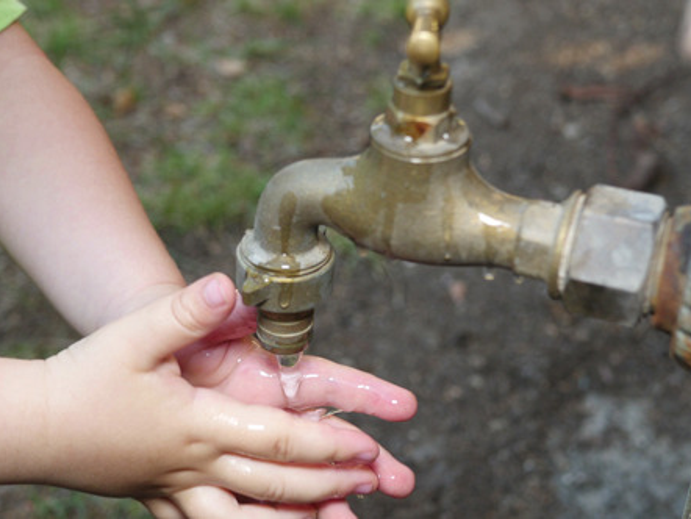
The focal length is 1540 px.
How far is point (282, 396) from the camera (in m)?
0.489
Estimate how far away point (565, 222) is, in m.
0.397
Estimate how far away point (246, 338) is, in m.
0.496
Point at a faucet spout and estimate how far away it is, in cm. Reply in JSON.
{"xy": [391, 214], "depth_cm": 41.7}
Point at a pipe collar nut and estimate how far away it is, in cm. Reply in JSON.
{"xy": [612, 254], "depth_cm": 38.8}
